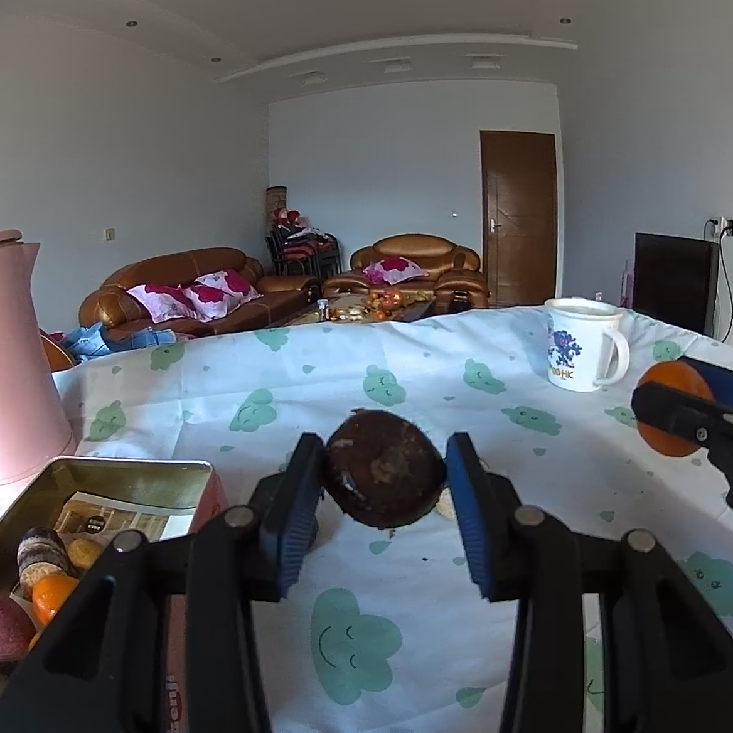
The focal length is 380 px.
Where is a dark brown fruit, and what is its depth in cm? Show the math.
Pixel: (385, 477)
Edge pixels: (338, 427), (425, 515)
Size in the image = √((425 - 338)² + (515 - 427)²) = 124 px
Actual size ≈ 3.8 cm
Depth = focal length × actual size / size in the image = 380 × 3.8 / 124 = 11.6 cm
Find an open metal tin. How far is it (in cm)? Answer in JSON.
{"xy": [145, 468], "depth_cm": 21.6}
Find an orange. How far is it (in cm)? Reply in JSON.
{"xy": [664, 371], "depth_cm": 14.4}
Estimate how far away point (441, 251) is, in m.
3.836
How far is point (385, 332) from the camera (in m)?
0.478
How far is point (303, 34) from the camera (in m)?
2.651
